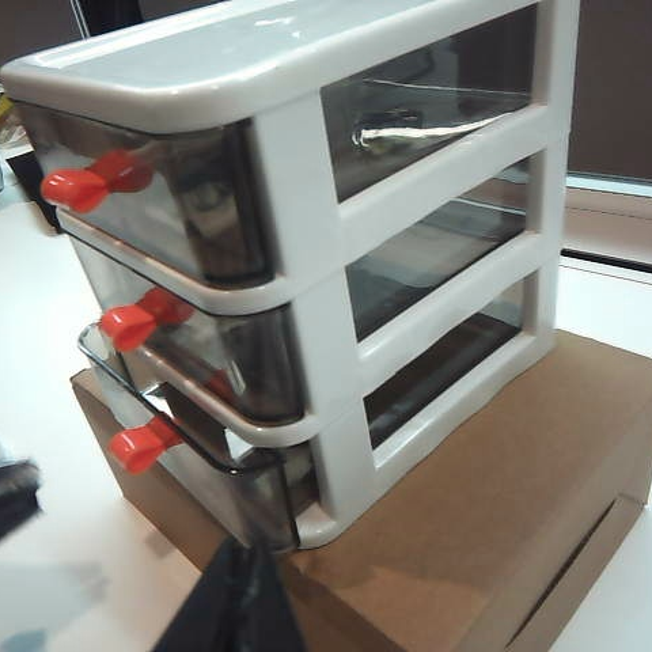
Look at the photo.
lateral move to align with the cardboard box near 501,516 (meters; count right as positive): 0.075
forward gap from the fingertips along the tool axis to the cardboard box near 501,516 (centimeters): 8.7
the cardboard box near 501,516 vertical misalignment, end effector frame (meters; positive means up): -0.087
